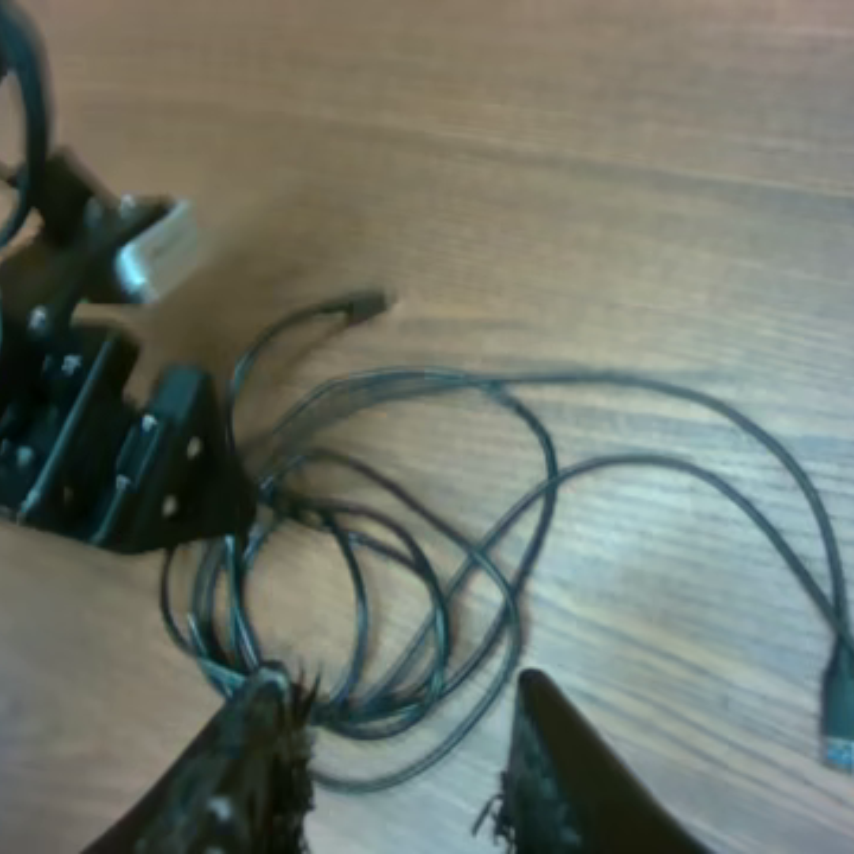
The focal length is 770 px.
Measure how far the small connector at pixel (843, 700) is from the gripper's fingertips. Tell me briefly.
My estimate: 0.283 meters.

